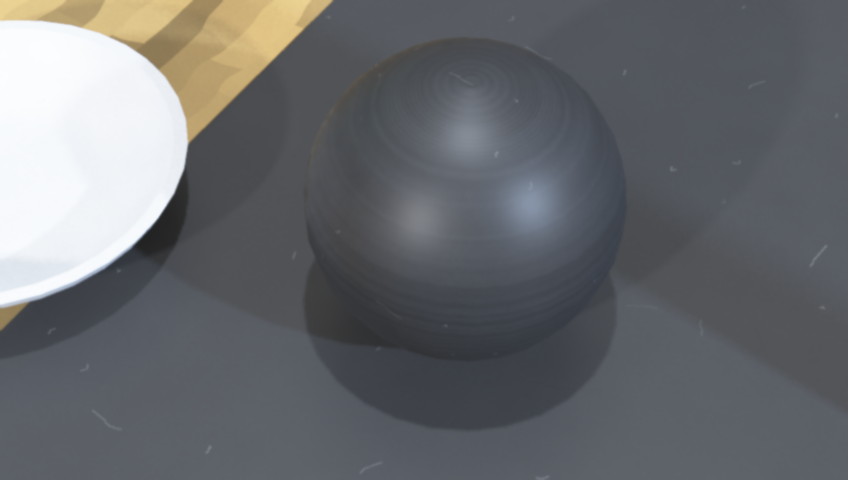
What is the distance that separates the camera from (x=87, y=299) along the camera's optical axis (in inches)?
12.93

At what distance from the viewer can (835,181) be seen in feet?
1.167

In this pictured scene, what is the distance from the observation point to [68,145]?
0.353 meters

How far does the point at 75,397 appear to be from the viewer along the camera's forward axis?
1.021ft

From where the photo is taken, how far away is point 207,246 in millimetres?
339

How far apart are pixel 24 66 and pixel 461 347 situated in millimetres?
142

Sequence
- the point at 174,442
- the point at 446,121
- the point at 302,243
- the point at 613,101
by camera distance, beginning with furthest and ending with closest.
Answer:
the point at 613,101, the point at 302,243, the point at 174,442, the point at 446,121

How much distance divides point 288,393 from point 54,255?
0.064 m

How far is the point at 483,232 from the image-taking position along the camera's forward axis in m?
0.272

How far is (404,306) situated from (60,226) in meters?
0.098

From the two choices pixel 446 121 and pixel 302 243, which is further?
pixel 302 243

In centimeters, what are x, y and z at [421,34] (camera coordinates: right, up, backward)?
(-0.1, 5.4, -38.8)

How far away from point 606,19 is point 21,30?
0.496ft

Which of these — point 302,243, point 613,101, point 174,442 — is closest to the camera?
point 174,442

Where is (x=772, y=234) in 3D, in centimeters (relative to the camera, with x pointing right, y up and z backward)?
(8.2, 0.1, -34.4)

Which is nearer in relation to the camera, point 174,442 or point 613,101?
point 174,442

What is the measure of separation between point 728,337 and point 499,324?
67 mm

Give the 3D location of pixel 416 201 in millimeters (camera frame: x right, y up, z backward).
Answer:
(-1, 7, -273)

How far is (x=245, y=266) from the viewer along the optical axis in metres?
0.335

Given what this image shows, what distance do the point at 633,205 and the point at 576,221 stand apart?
0.242 ft

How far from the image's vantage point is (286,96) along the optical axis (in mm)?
372

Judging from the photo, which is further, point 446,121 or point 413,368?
point 413,368

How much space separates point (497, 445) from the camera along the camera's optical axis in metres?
0.305
